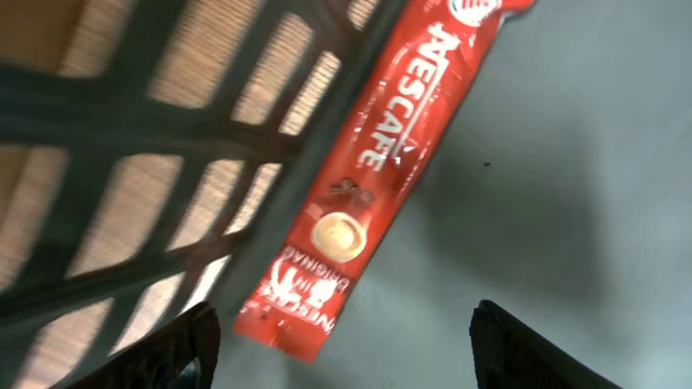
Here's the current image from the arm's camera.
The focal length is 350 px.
So how far away from us is the red packet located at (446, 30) in this picture? [centimeters] Leave out the unit.
Answer:
10.5
How should the TCP move vertically in its camera image, up or down, to point straight at the red packet?
Answer:
up
Sideways, where's the red packet compared to the fingertips? [centimeters] Leave out the unit. Count left as positive.
Answer:
-3.1
